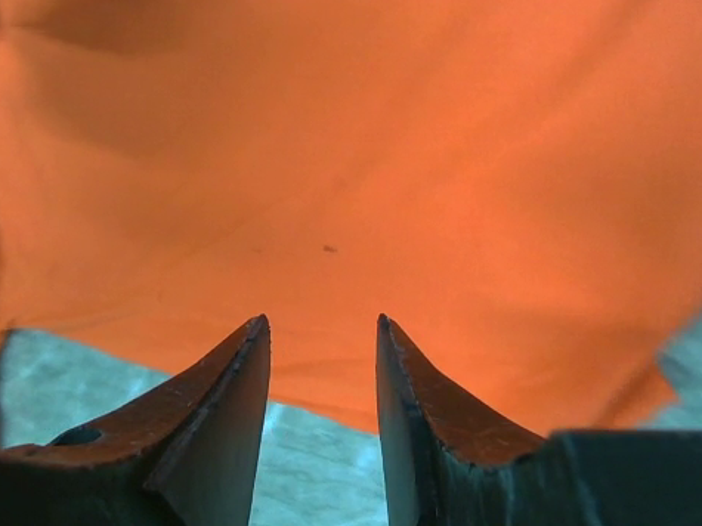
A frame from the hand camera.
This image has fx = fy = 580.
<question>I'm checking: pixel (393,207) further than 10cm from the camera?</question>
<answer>yep</answer>
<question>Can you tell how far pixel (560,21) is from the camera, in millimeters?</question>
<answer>approx. 213mm</answer>
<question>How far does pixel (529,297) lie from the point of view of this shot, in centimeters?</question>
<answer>approx. 24cm</answer>
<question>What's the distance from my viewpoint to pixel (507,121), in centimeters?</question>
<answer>approx. 23cm</answer>
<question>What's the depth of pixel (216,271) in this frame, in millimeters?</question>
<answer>approx. 299mm</answer>
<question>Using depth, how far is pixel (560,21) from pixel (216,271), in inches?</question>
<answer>approx. 8in</answer>
